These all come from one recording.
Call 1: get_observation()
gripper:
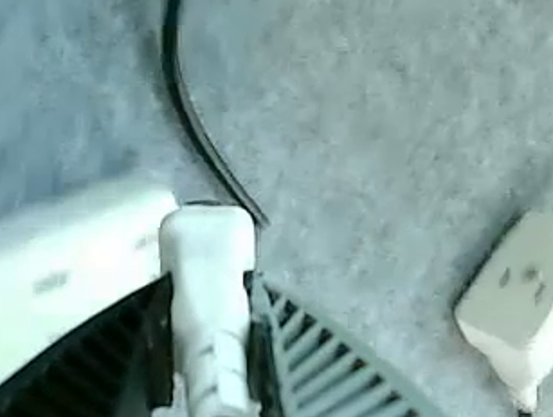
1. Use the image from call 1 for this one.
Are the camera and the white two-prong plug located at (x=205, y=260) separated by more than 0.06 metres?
yes
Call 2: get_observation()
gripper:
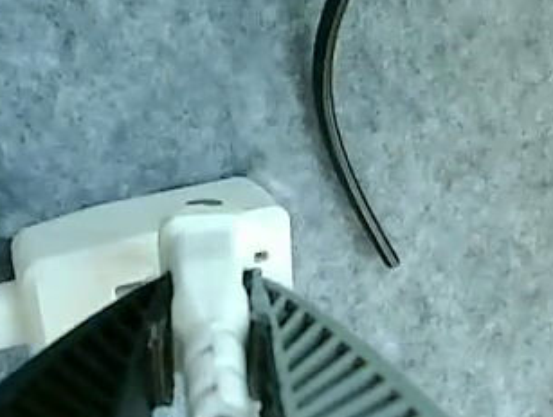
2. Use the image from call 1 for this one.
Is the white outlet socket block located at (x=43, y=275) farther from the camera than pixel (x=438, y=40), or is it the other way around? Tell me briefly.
It's pixel (x=438, y=40).
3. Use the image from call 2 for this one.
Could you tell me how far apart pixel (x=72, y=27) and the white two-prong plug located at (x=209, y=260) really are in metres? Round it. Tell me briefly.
That's roughly 0.05 metres.
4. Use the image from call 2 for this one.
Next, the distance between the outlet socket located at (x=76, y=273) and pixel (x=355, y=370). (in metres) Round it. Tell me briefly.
Estimated: 0.06 metres.
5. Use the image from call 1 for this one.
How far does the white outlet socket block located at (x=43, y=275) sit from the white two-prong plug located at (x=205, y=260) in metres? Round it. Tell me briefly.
Approximately 0.04 metres.
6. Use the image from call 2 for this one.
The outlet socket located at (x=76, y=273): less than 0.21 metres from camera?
yes
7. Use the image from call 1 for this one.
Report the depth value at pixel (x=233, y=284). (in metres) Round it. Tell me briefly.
Around 0.12 metres.
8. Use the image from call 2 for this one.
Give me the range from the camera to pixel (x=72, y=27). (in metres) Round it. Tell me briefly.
That's 0.14 metres.
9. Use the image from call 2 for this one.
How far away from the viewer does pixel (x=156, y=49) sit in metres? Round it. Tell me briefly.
About 0.15 metres from the camera.
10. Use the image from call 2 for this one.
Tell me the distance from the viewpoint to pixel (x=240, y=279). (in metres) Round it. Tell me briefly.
Pixel (x=240, y=279) sits about 0.12 metres away.
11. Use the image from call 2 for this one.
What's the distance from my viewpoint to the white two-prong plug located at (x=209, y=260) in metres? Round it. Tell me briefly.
I'd say 0.12 metres.
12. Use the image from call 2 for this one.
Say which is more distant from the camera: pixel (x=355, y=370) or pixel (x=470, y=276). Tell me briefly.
That would be pixel (x=470, y=276).
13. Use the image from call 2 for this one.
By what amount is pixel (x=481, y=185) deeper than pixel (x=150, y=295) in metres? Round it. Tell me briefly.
Around 0.07 metres deeper.
